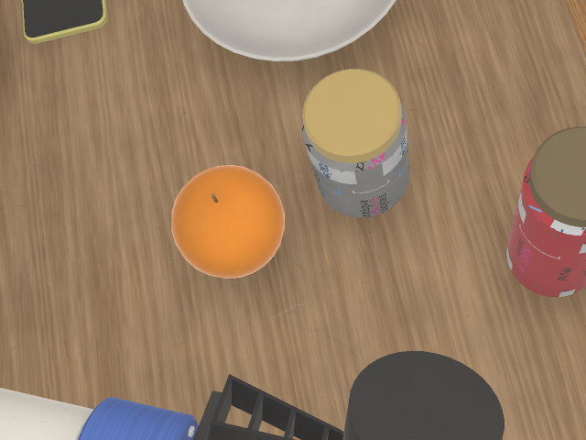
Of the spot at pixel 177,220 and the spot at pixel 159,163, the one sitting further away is the spot at pixel 159,163.
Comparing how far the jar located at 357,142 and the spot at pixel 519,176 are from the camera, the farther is the spot at pixel 519,176.
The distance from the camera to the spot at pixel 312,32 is 70.8 centimetres.
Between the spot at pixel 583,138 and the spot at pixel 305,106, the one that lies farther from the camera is the spot at pixel 305,106.
